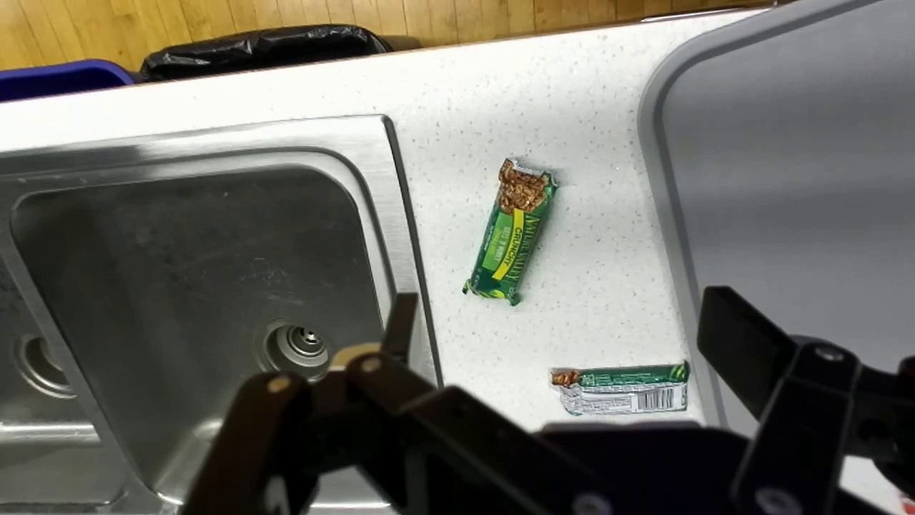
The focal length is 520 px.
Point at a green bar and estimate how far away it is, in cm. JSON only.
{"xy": [511, 236], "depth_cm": 42.7}
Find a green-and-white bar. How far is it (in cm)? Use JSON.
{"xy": [629, 389], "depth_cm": 48.7}
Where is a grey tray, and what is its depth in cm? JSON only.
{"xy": [779, 193], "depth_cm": 41.0}
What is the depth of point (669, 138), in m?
0.402
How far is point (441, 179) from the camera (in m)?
0.438
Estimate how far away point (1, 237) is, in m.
0.517
